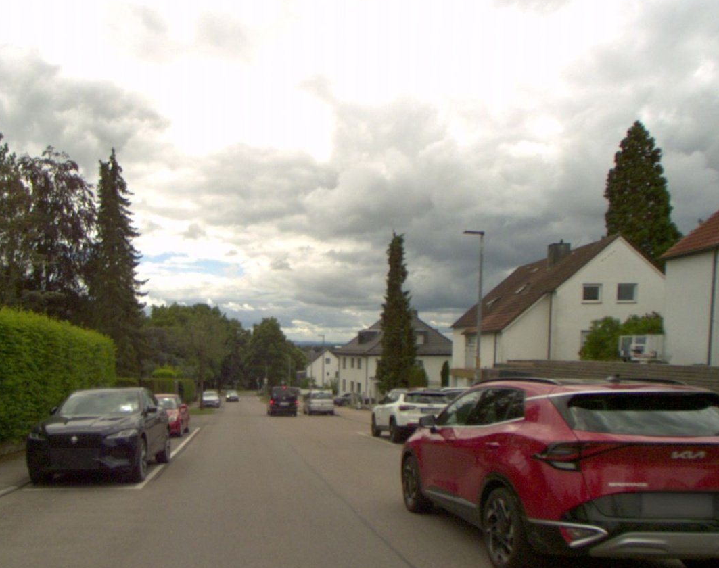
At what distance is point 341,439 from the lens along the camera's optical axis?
754 inches

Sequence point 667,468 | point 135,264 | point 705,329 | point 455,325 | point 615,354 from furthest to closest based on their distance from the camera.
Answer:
1. point 455,325
2. point 135,264
3. point 615,354
4. point 705,329
5. point 667,468

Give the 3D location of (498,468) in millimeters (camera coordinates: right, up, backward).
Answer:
(1105, -1527, -5233)

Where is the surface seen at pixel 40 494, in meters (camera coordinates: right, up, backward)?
(-5.20, -3.36, -8.88)

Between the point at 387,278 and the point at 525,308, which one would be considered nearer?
the point at 525,308

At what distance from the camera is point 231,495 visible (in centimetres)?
898

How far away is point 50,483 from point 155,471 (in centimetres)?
273

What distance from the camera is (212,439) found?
64.2ft

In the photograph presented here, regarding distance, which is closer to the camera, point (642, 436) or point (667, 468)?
point (667, 468)

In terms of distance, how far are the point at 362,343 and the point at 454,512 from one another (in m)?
67.8

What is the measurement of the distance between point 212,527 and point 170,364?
72.8m

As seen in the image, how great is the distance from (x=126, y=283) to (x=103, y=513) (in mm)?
35323

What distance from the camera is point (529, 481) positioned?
15.4 feet

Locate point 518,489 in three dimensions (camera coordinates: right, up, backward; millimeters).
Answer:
(1177, -1583, -4864)

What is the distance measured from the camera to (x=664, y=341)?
2779cm

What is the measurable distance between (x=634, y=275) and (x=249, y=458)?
30.6 meters

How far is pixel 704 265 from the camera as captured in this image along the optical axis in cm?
2817

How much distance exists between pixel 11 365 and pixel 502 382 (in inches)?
669

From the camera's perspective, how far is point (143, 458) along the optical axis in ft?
32.3

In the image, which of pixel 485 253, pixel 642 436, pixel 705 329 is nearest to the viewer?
pixel 642 436

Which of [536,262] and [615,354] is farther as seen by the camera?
[536,262]

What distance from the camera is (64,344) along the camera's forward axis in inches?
600

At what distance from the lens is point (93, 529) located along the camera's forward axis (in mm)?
6602
